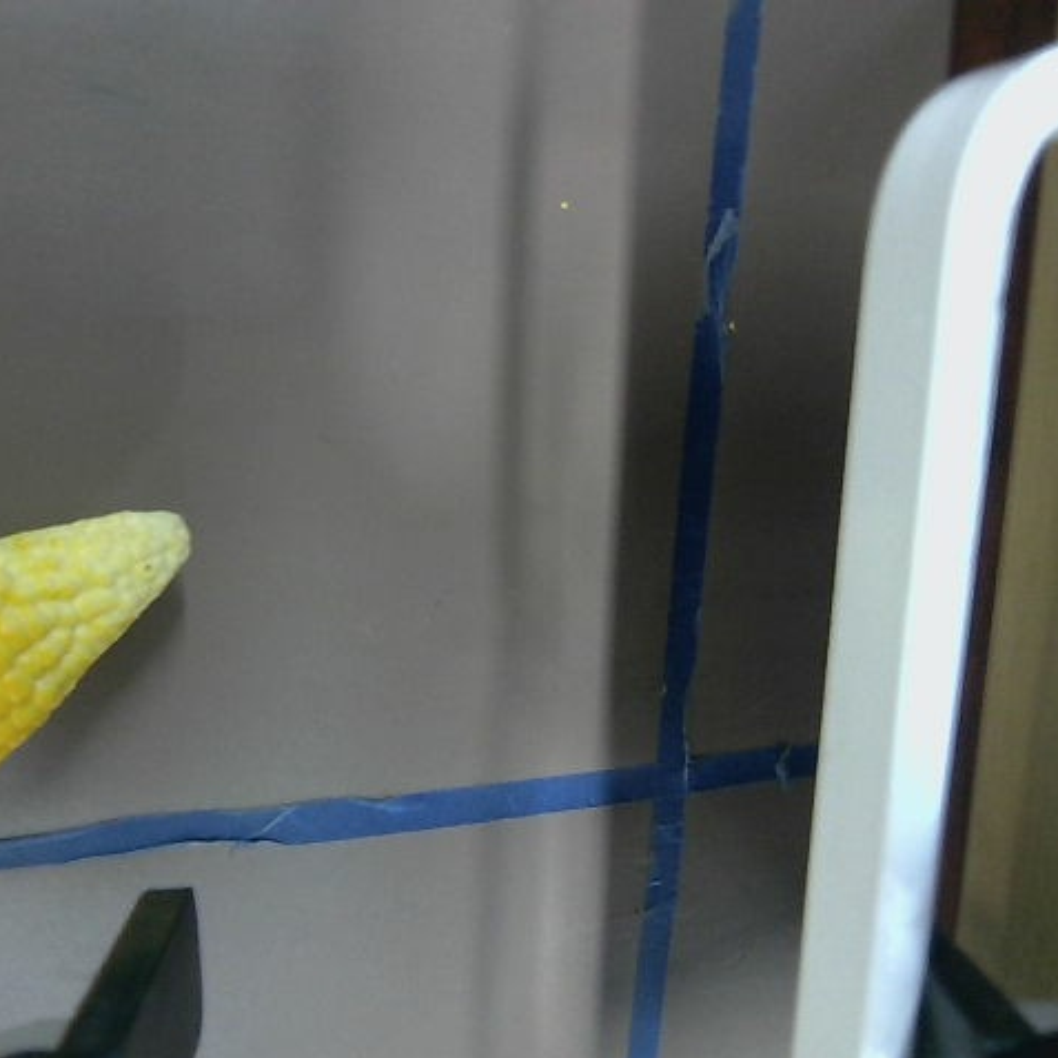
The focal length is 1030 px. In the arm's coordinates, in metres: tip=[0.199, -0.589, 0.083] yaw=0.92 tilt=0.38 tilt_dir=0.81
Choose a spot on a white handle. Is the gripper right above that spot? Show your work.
White handle: pixel (908, 553)
Going straight down, the gripper lands at: (341, 728)
Error right in the picture ≈ 0.037 m
Error up in the picture ≈ 0.059 m
Picture right, in the arm's axes = (cos(yaw), sin(yaw)) = (cos(0.92), sin(0.92)) = (0.606, 0.796)
Picture up, in the arm's axes = (-sin(yaw), cos(yaw)) = (-0.796, 0.606)
Move = error right * picture right + error up * picture up = 0.037 * (0.606, 0.796) + 0.059 * (-0.796, 0.606) = (-0.025, 0.065) m
New position = tip + move = (0.199, -0.589) + (-0.025, 0.065) = (0.174, -0.524) m
Distance to move = sqrt((-0.025)^2 + 0.065^2) = 0.070 m
Lined up (within 0.02 m)? 0.070 >= 0.02, so no
